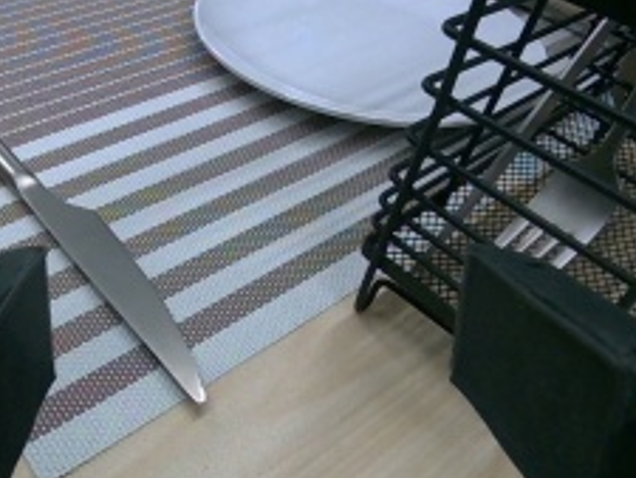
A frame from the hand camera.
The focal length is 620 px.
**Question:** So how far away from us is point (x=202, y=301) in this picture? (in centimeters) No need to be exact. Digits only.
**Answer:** 22

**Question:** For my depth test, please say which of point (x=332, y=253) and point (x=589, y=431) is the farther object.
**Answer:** point (x=332, y=253)

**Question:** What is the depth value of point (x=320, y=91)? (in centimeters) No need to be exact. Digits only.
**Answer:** 33

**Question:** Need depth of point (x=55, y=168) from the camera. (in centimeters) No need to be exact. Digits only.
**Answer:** 26

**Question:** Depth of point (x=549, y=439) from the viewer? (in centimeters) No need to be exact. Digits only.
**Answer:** 8

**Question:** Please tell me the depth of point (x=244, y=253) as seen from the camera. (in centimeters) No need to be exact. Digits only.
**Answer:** 24

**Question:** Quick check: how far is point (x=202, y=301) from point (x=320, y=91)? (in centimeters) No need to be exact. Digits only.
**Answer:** 15

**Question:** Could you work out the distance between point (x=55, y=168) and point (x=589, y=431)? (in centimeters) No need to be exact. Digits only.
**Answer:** 24

